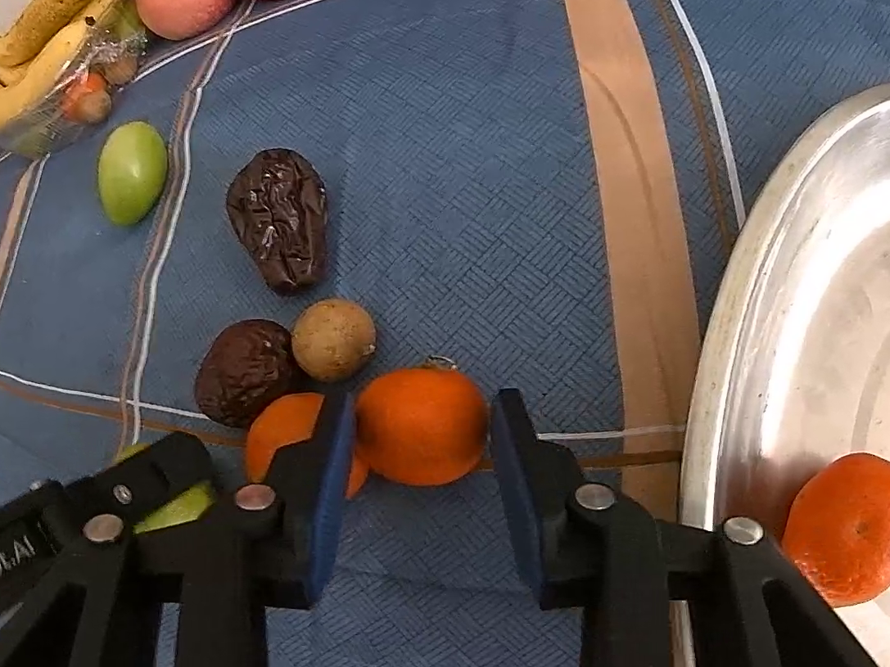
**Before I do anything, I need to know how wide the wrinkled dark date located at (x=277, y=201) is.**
The estimated width of the wrinkled dark date located at (x=277, y=201) is 1.4 inches.

